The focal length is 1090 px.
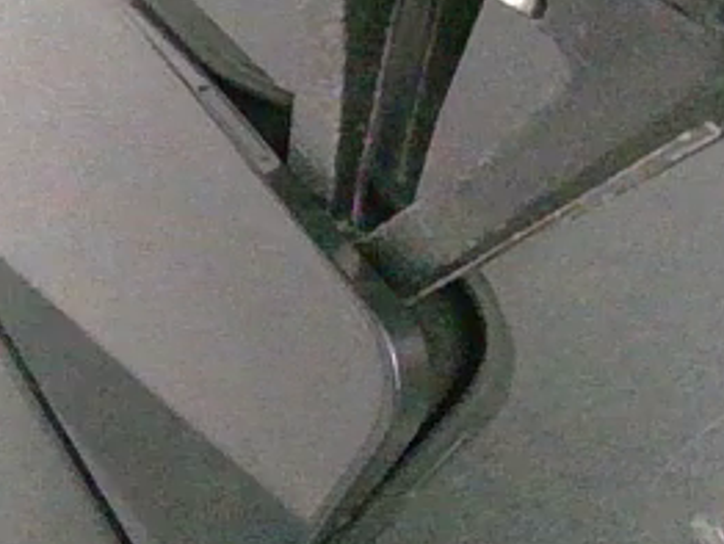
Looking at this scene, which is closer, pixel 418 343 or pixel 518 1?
pixel 518 1

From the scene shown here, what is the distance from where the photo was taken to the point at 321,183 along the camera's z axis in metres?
0.154

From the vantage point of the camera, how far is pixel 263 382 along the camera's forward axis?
0.158 meters

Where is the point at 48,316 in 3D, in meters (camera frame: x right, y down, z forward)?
(-0.056, 0.008, 0.192)

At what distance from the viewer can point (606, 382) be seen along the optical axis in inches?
8.47

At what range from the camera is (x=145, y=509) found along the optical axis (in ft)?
0.586

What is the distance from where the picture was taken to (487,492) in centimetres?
20.6

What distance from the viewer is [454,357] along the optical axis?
6.04 inches

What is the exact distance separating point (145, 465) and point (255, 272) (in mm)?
44

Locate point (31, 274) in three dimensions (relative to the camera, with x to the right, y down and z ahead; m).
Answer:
(-0.060, 0.000, 0.195)

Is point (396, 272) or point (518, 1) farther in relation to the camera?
point (396, 272)

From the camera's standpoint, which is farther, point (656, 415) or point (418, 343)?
point (656, 415)

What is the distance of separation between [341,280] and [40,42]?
0.255 feet

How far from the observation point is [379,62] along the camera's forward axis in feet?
0.489

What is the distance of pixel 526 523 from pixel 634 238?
2.65 inches

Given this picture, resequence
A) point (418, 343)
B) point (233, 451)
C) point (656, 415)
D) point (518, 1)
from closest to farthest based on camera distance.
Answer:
point (518, 1) < point (418, 343) < point (233, 451) < point (656, 415)

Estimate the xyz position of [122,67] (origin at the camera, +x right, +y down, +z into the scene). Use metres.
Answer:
(-0.038, -0.032, 0.170)

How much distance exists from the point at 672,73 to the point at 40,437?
0.542 feet

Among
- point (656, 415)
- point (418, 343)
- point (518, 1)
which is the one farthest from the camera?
point (656, 415)

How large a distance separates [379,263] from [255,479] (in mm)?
38

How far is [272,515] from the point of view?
0.159 metres

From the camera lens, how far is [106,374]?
183mm

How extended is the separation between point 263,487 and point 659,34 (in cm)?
8.8
